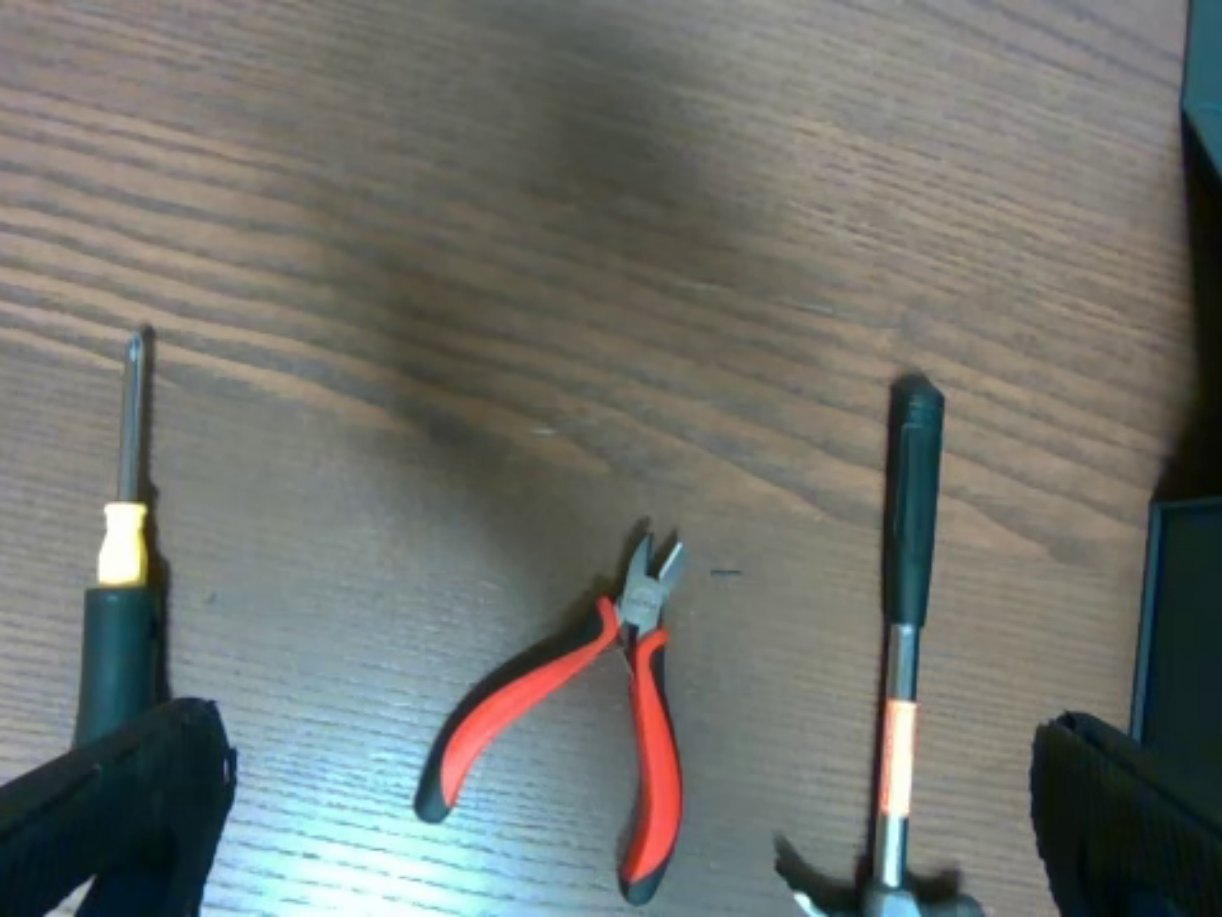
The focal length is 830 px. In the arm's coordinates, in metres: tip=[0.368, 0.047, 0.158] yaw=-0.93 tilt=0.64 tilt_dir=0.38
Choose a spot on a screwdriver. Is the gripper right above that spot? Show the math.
Screwdriver: at (123, 602)
Spot straight below the gripper: (528, 648)
Error right in the picture: about -0.113 m
Error up in the picture: about 0.013 m
Picture right, in the arm's axes = (cos(yaw), sin(yaw)) = (cos(-0.93), sin(-0.93)) = (0.598, -0.802)
Picture up, in the arm's axes = (-sin(yaw), cos(yaw)) = (0.802, 0.598)
Move = error right * picture right + error up * picture up = -0.113 * (0.598, -0.802) + 0.013 * (0.802, 0.598) = (-0.057, 0.098) m
Target = tip + move = (0.368, 0.047) + (-0.057, 0.098) = (0.311, 0.145) m
Distance to move = sqrt((-0.057)^2 + 0.098^2) = 0.113 m
Lined up (within 0.02 m)? 0.113 >= 0.02, so no
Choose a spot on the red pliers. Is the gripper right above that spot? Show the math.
Red pliers: at (625, 622)
Spot straight below the gripper: (528, 648)
Error right in the picture: about 0.029 m
Error up in the picture: about 0.008 m
Picture right, in the arm's axes = (cos(yaw), sin(yaw)) = (cos(-0.93), sin(-0.93)) = (0.598, -0.802)
Picture up, in the arm's axes = (-sin(yaw), cos(yaw)) = (0.802, 0.598)
Move = error right * picture right + error up * picture up = 0.029 * (0.598, -0.802) + 0.008 * (0.802, 0.598) = (0.024, -0.018) m
Target = tip + move = (0.368, 0.047) + (0.024, -0.018) = (0.392, 0.029) m
Distance to move = sqrt(0.024^2 + (-0.018)^2) = 0.030 m
Lined up (within 0.02 m)? 0.030 >= 0.02, so no
